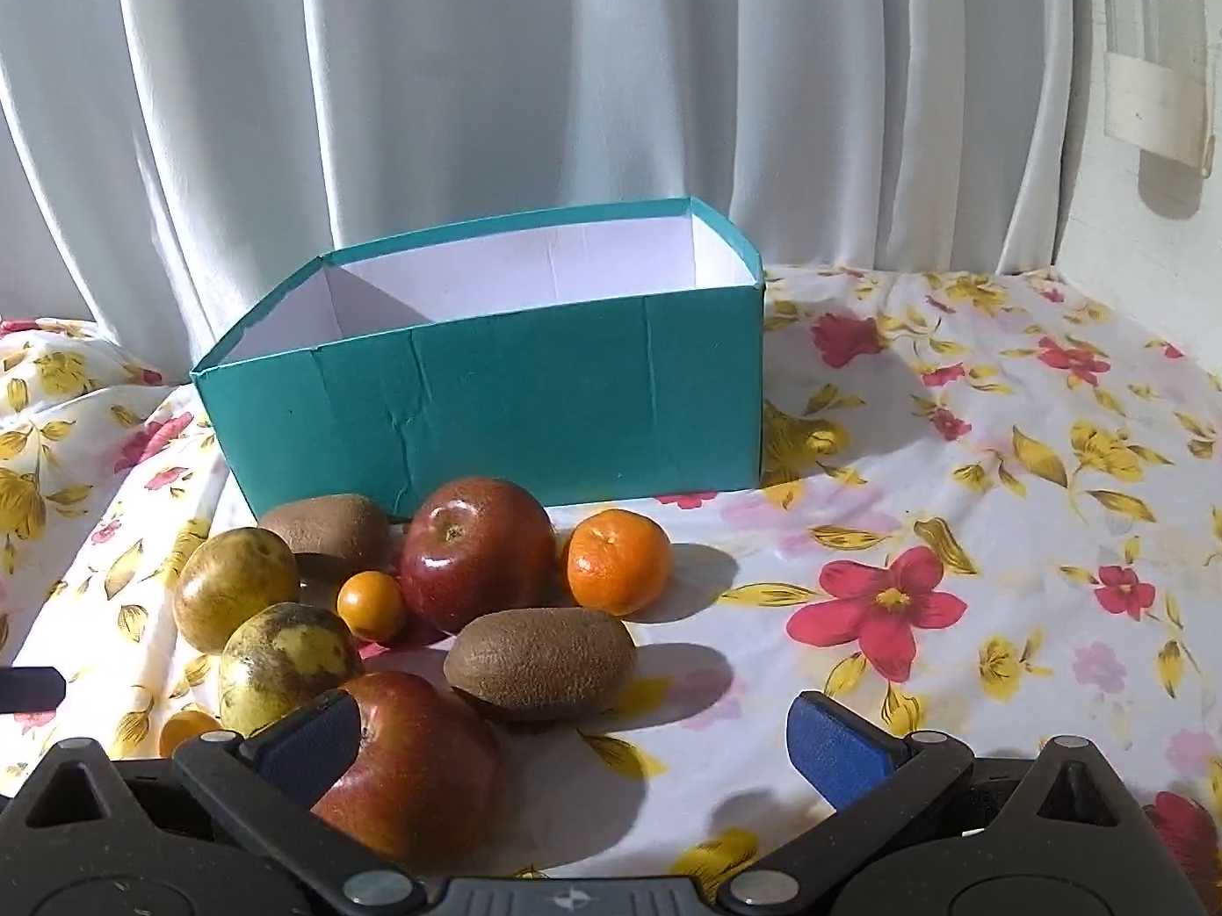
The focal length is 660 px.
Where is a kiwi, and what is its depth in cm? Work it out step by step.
Position in the image: (541, 662)
Opposite edges: (443, 670), (636, 660)
Span in pixels = sqrt((636 - 443)**2 + (670 - 660)**2) = 193 px
Actual span ~ 6.7 cm
Depth = focal length * actual span / span in pixels = 660 * 6.7 / 193 = 22.9 cm
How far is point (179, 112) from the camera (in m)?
0.384
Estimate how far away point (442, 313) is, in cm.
47.5
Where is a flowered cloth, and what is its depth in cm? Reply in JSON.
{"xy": [1001, 516], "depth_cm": 28.8}
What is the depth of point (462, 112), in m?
0.444
